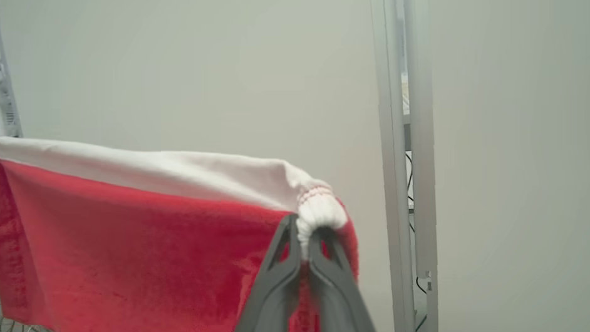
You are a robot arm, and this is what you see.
Q1. Can you tell me which is farther away, the spot at pixel (538, 37) or the spot at pixel (165, 119)?
A1. the spot at pixel (165, 119)

Q2. How far apart are the spot at pixel (500, 19) and the spot at pixel (466, 14) in real space, point to point?
A2. 0.043 metres

Q3. I want the one farther from the camera, the spot at pixel (500, 19) or the spot at pixel (190, 102).
A3. the spot at pixel (190, 102)

Q4. What's the distance to the spot at pixel (466, 14) from the camera position?
A4. 0.444 metres

Q5. Between the spot at pixel (41, 99) and the spot at pixel (550, 16), which is at greater depth?
A5. the spot at pixel (41, 99)

Q6. How far apart are the spot at pixel (190, 102) and the spot at pixel (550, 16) in real space, point to point?
A6. 0.627 metres

Q7. How far do you reckon the spot at pixel (41, 99) is from the spot at pixel (165, 119)?
A7. 0.403 metres

